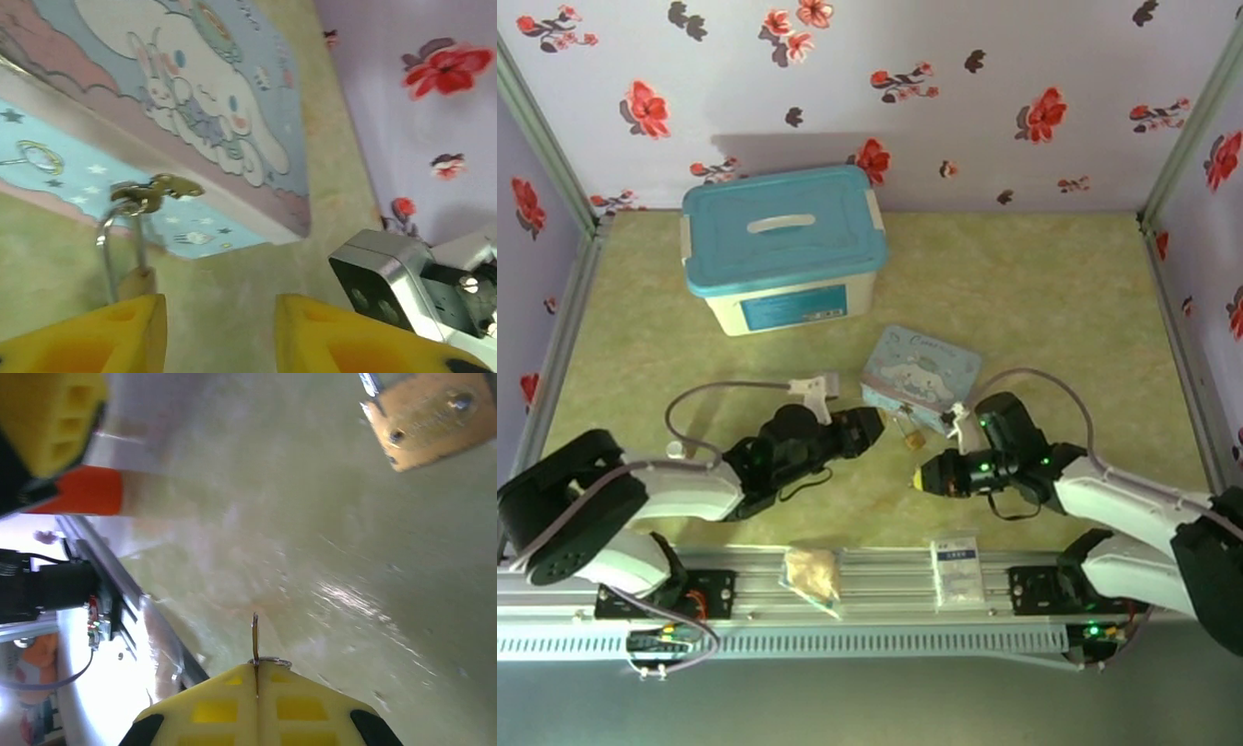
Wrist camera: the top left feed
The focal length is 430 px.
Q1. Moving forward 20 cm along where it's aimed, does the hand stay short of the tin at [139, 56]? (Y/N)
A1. N

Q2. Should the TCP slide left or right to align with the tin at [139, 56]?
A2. Left

